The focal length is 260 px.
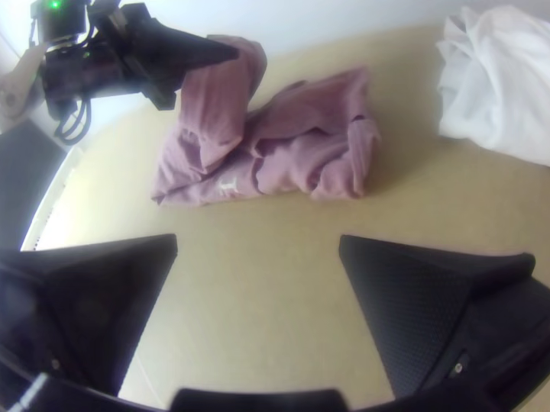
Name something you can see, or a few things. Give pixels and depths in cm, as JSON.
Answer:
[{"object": "shirt", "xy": [218, 104], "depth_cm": 21.5}]

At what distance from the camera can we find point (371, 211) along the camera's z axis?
21.0 cm

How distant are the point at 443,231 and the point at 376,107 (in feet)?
0.52

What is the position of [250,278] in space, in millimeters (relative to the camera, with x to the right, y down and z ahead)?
(-21, 65, 227)

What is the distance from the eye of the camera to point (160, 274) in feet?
0.30

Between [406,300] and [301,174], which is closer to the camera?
[406,300]

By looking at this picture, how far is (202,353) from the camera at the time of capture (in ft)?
0.68

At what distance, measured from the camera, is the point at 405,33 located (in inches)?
12.11

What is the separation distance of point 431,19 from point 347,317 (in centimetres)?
55.3

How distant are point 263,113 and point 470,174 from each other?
0.672 ft

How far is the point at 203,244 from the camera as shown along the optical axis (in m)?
0.27

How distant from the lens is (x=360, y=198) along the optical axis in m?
0.22

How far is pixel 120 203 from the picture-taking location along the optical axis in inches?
15.68

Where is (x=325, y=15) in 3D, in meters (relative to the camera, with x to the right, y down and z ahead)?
(0.110, -0.378, 0.419)

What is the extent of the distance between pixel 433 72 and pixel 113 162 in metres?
0.63

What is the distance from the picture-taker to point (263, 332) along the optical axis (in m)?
0.20

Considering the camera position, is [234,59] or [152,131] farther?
[152,131]
